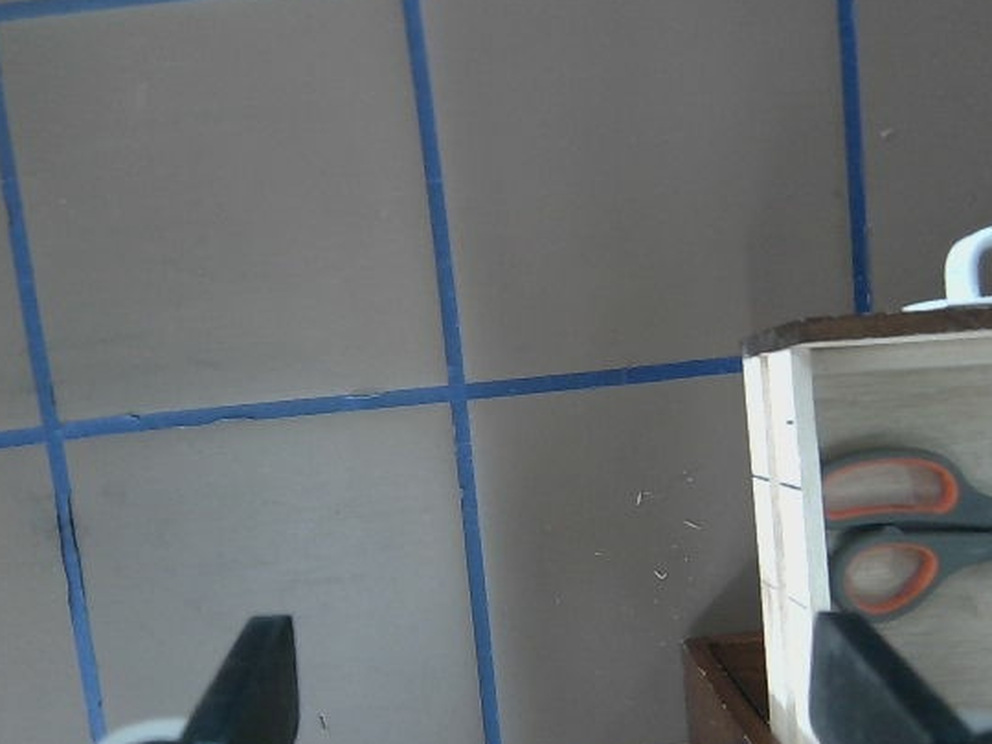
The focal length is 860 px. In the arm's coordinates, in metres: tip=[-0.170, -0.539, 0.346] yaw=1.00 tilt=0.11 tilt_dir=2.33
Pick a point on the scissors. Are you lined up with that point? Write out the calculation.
Scissors: at (921, 524)
Going straight down, the gripper lands at: (510, 421)
Gap right in the picture: about 0.180 m
Gap up in the picture: about -0.036 m
Picture right, in the arm's axes = (cos(yaw), sin(yaw)) = (cos(1.00), sin(1.00)) = (0.540, 0.841)
Picture up, in the arm's axes = (-sin(yaw), cos(yaw)) = (-0.841, 0.540)
Move = gap right * picture right + gap up * picture up = 0.180 * (0.540, 0.841) + (-0.036) * (-0.841, 0.540) = (0.127, 0.132) m
Target = tip + move = (-0.170, -0.539) + (0.127, 0.132) = (-0.043, -0.407) m
Length of the move = sqrt(0.127^2 + 0.132^2) = 0.183 m
Lined up (within 0.02 m)? 0.183 >= 0.02, so no
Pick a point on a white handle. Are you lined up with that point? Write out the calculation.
White handle: at (961, 272)
Going straight down, the gripper lands at: (510, 421)
Gap right in the picture: about 0.184 m
Gap up in the picture: about 0.074 m
Picture right, in the arm's axes = (cos(yaw), sin(yaw)) = (cos(1.00), sin(1.00)) = (0.540, 0.841)
Picture up, in the arm's axes = (-sin(yaw), cos(yaw)) = (-0.841, 0.540)
Move = gap right * picture right + gap up * picture up = 0.184 * (0.540, 0.841) + 0.074 * (-0.841, 0.540) = (0.037, 0.195) m
Target = tip + move = (-0.170, -0.539) + (0.037, 0.195) = (-0.133, -0.344) m
Length of the move = sqrt(0.037^2 + 0.195^2) = 0.198 m
Lined up (within 0.02 m)? 0.198 >= 0.02, so no
